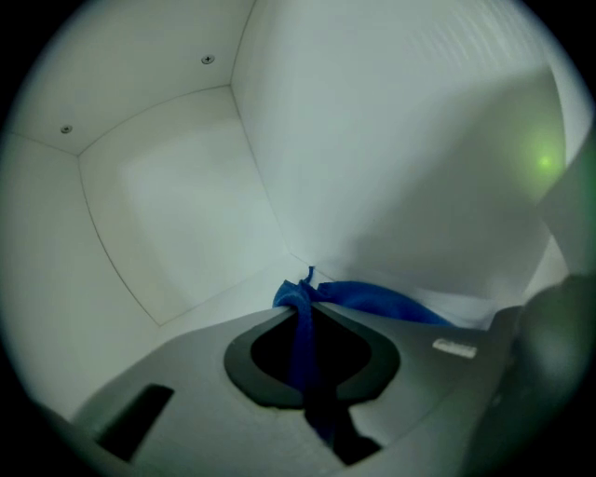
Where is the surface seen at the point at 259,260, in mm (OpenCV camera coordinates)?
(-66, 37, 214)

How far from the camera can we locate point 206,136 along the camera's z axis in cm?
14.1

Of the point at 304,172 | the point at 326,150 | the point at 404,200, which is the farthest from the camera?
the point at 304,172

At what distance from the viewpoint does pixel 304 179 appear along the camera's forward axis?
0.391ft

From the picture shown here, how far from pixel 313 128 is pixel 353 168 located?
41 millimetres

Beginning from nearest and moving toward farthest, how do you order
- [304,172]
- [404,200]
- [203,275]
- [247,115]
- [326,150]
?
[404,200]
[326,150]
[304,172]
[247,115]
[203,275]

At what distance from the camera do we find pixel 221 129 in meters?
0.147

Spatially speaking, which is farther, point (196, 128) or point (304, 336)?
point (196, 128)

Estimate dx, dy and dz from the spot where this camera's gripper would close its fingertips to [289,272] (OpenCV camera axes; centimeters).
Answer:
(-2.6, -0.1, 9.1)

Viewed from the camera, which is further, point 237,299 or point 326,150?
point 237,299

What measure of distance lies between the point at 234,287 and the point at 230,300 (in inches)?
1.01

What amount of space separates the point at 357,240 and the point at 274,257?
0.505 ft

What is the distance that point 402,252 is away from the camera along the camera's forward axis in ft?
0.244

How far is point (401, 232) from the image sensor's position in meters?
0.070

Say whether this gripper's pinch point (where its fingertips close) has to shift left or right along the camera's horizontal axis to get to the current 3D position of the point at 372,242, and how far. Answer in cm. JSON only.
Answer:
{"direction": "right", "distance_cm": 4.1}

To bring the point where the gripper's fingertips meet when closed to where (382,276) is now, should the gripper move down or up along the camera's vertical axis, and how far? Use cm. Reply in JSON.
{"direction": "up", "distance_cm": 2.4}

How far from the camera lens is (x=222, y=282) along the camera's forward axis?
0.191 meters

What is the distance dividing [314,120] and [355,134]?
0.033 meters

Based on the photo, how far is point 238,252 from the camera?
0.197 m

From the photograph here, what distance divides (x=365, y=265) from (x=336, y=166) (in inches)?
3.07

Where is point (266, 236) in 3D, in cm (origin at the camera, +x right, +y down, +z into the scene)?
(-5.3, -0.1, 21.3)

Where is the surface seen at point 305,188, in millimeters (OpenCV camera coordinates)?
(4, -44, 123)

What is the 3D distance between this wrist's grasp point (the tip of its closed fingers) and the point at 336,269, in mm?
50

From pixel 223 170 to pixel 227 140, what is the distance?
0.140 ft

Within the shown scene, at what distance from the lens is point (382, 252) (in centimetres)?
8.8

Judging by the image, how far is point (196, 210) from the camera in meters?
0.158
